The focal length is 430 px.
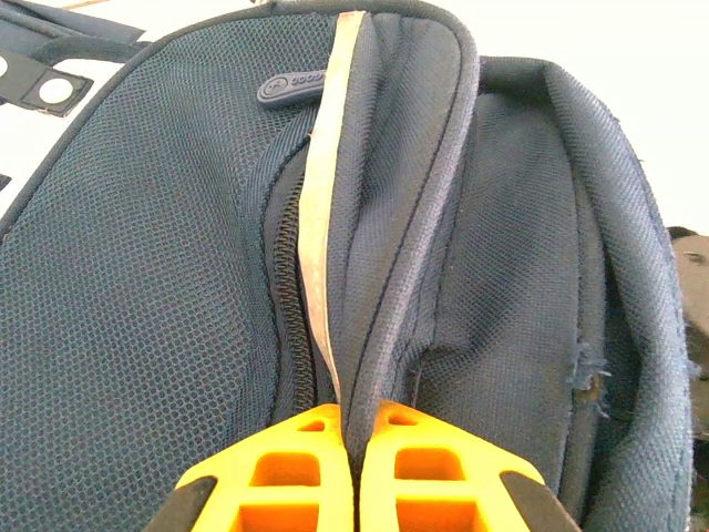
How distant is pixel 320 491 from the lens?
5.9 cm

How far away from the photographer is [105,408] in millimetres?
119

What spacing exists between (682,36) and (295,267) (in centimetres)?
51.0

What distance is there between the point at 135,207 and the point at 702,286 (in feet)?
0.645

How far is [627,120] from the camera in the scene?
1.579 ft

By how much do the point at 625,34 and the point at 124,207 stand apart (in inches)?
20.09

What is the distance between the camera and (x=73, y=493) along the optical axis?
0.368ft

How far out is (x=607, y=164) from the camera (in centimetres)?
10.3

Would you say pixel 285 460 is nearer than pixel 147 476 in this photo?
Yes

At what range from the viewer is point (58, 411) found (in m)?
0.120

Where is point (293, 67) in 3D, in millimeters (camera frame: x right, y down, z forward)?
(-19, -65, 143)

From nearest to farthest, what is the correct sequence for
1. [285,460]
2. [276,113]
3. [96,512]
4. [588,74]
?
[285,460] < [96,512] < [276,113] < [588,74]

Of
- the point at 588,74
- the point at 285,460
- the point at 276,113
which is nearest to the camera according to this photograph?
the point at 285,460

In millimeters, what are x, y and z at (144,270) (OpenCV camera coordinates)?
(-64, 2, 133)

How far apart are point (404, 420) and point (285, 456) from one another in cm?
2.3

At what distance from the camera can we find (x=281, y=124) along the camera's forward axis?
5.35 inches

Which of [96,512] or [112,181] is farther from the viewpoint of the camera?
[112,181]

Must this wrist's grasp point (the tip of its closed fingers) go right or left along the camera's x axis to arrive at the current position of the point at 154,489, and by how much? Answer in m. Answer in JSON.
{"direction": "left", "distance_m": 0.051}

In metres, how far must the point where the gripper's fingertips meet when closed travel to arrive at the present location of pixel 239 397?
0.038

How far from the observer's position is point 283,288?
0.380ft

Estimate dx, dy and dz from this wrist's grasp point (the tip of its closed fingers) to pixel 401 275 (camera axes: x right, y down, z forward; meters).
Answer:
(0.009, -0.032, -0.012)

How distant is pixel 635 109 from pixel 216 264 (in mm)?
522

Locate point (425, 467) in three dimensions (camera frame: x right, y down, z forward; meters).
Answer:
(0.013, 0.035, 0.073)

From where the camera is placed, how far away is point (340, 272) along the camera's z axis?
3.84 inches

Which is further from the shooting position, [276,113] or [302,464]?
[276,113]

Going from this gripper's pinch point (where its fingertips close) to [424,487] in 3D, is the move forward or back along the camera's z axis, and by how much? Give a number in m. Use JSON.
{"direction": "back", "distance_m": 0.034}

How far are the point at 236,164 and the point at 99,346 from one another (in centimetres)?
6.9
